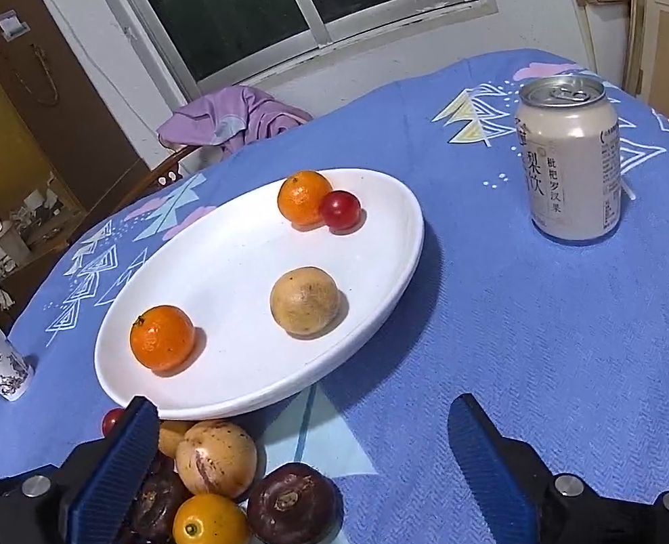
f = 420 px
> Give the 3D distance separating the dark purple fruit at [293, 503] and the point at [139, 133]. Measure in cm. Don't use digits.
One hundred fifty-eight centimetres
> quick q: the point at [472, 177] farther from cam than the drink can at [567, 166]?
Yes
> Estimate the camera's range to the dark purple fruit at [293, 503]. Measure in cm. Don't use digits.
Sixteen centimetres
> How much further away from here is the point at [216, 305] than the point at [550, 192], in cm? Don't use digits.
Ten centimetres
